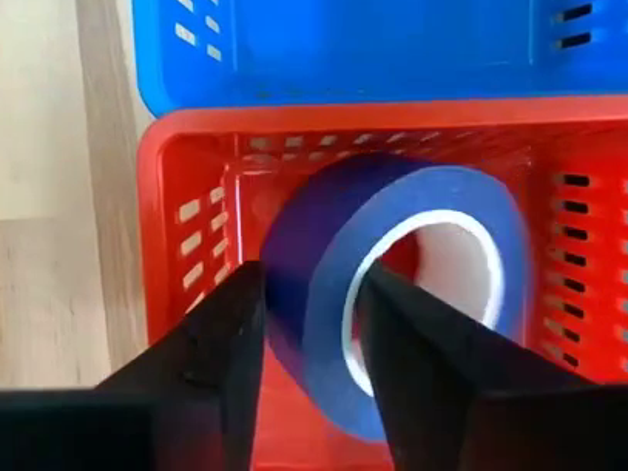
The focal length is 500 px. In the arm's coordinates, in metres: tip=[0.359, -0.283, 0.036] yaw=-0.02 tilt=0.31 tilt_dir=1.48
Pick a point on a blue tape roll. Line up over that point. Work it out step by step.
Blue tape roll: pixel (334, 274)
Where the gripper would land: (318, 279)
Gap right in the picture ~ 0.001 m
Gap up in the picture ~ 0.004 m
Picture right, in the arm's axes = (cos(yaw), sin(yaw)) = (cos(-0.02), sin(-0.02)) = (1.000, -0.020)
Picture up, in the arm's axes = (-sin(yaw), cos(yaw)) = (0.020, 1.000)
Move = gap right * picture right + gap up * picture up = 0.001 * (1.000, -0.020) + 0.004 * (0.020, 1.000) = (0.001, 0.004) m
Goal = tip + move = (0.359, -0.283) + (0.001, 0.004) = (0.360, -0.279) m
Distance to move = sqrt(0.001**2 + 0.004**2) = 0.004 m
Lined up before the move (within 0.02 m)? 0.004 < 0.02, so yes
